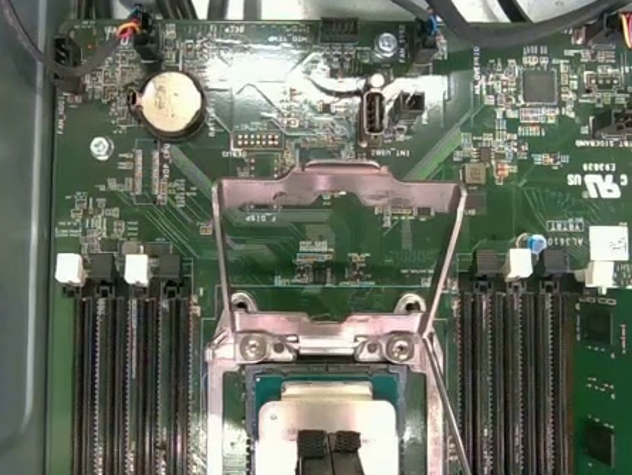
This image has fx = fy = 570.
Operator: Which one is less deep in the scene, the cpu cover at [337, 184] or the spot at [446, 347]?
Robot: cpu cover at [337, 184]
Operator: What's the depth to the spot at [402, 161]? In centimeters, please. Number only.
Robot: 18.8
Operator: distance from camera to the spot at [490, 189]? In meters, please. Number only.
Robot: 0.189
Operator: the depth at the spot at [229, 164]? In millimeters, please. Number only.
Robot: 186
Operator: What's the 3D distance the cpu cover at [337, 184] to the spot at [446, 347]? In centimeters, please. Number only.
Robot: 8.0
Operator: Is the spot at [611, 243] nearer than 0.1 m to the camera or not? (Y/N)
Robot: N.
